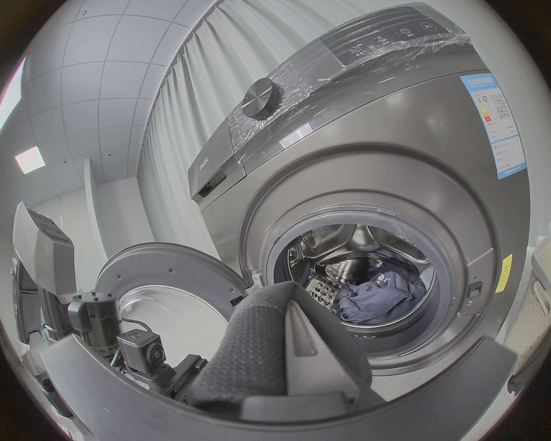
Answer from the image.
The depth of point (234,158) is 22.7 cm.
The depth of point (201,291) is 26.4 cm.
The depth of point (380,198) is 14.7 cm.
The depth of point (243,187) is 24.4 cm.
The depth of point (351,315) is 33.2 cm.
